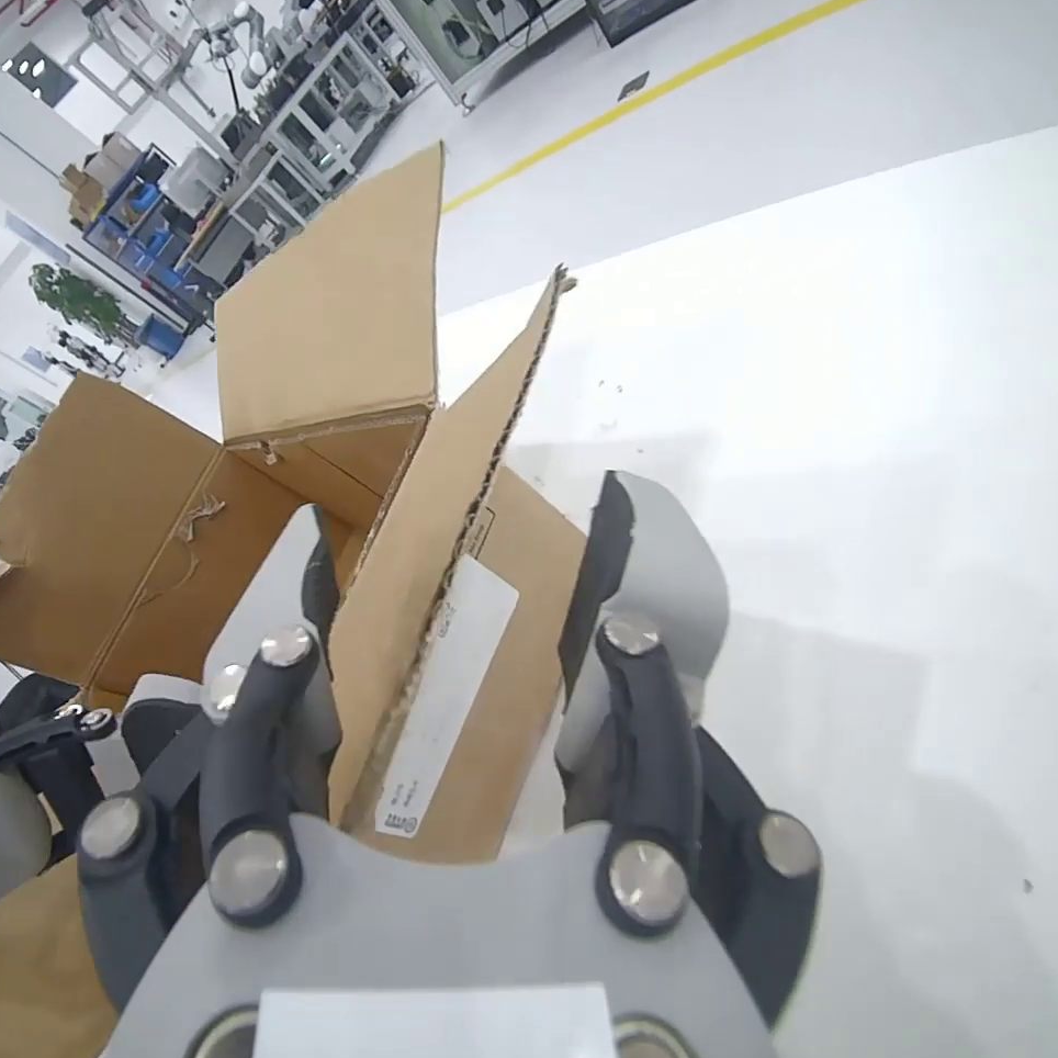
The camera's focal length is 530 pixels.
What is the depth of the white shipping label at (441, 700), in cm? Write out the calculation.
Real size ≈ 12.7 cm
Edges: (390, 834), (491, 572)
Size in pixels = √((491 − 390)² + (834 − 572)²) = 281 px
Distance from the camera = focal length × real size / size in pixels = 530 × 12.7 / 281 = 24.0 cm
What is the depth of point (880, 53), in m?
1.174
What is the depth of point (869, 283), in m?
0.291
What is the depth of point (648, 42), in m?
2.012
